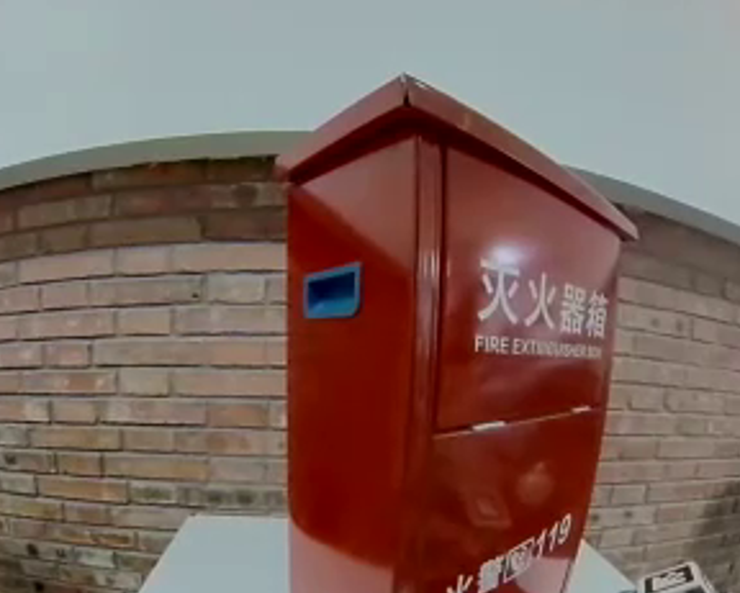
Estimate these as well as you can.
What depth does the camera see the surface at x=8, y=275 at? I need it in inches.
26 inches

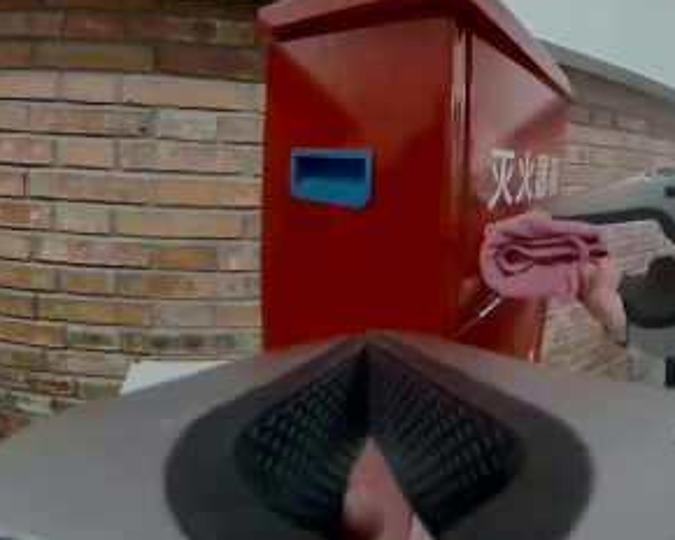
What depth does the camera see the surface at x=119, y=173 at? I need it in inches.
22 inches

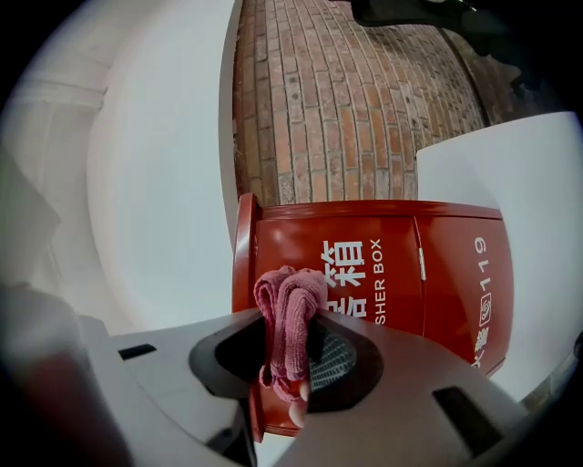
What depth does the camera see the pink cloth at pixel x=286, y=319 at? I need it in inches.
3 inches

